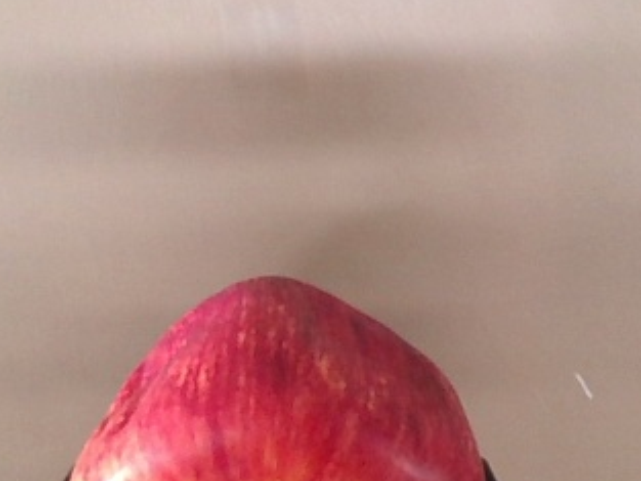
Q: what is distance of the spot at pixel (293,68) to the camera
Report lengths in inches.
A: roughly 9.8 in
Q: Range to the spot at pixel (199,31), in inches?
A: roughly 9.7 in
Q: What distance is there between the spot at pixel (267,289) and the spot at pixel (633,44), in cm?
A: roughly 16.4 cm
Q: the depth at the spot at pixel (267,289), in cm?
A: roughly 14.7 cm
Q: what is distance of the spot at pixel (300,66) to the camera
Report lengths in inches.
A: roughly 9.8 in
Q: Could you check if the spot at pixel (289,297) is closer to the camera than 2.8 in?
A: no
